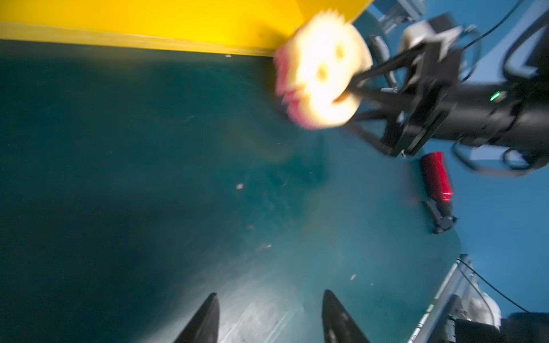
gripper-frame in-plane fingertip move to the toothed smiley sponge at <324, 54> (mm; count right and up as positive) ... (56, 114)
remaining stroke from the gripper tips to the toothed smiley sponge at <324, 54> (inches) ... 6.3
